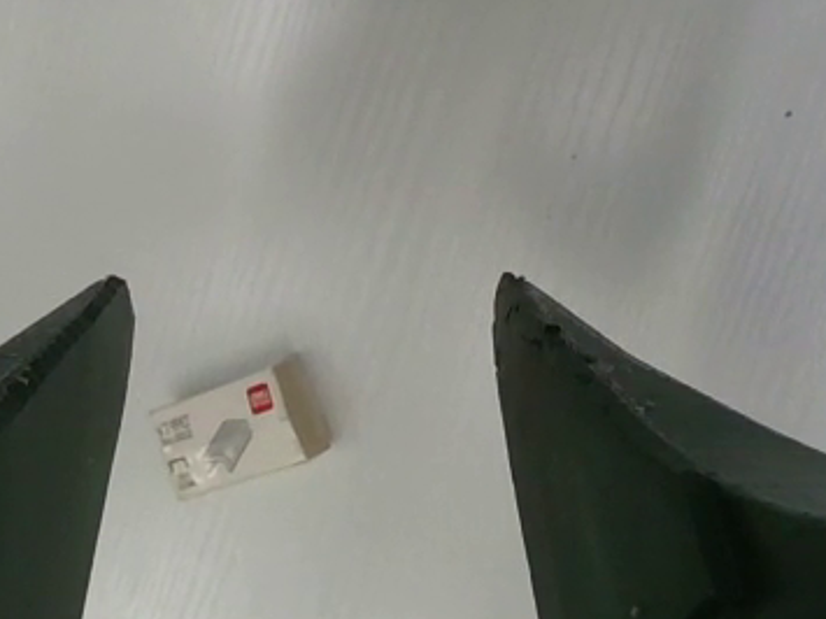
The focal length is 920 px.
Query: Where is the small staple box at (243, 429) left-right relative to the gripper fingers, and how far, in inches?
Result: For the small staple box at (243, 429): 1 in to the left.
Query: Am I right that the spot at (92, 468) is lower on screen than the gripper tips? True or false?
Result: True.
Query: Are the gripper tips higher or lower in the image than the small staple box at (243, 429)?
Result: In the image, the gripper tips appear higher than the small staple box at (243, 429).
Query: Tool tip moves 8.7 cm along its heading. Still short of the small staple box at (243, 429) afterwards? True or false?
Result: False.
